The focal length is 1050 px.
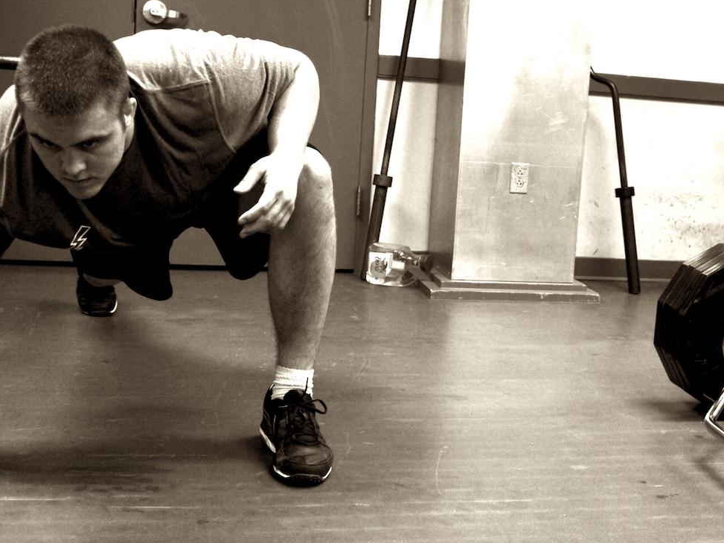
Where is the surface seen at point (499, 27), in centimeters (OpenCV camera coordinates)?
(49, -87, 375)

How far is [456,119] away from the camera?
386cm

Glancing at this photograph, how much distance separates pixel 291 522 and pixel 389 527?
153 mm

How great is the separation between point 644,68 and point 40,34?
326cm

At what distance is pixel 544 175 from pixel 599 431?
1819mm

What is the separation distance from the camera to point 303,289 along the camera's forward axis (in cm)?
198

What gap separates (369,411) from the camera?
2261 mm

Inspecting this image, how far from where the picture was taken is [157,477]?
72.1 inches

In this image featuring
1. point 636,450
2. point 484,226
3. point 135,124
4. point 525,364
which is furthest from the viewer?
point 484,226

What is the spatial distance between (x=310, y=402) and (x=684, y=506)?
704 millimetres

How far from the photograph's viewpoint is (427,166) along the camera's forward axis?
4222 mm

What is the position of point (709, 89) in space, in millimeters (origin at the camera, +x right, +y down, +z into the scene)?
(1452, -763, 4284)

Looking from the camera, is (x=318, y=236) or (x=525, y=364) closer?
(x=318, y=236)

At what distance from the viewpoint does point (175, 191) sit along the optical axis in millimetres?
1809

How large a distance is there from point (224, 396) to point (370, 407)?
33cm

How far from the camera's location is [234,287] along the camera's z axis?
3.75 m

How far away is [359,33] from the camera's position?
4.04m

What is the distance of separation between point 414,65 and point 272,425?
245cm

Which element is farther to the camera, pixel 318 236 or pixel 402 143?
pixel 402 143

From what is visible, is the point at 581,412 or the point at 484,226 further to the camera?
the point at 484,226

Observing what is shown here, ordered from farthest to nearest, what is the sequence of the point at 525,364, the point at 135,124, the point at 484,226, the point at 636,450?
the point at 484,226
the point at 525,364
the point at 636,450
the point at 135,124

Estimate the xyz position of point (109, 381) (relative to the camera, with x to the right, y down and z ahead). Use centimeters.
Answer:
(-56, 25, 242)

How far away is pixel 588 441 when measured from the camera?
2114mm
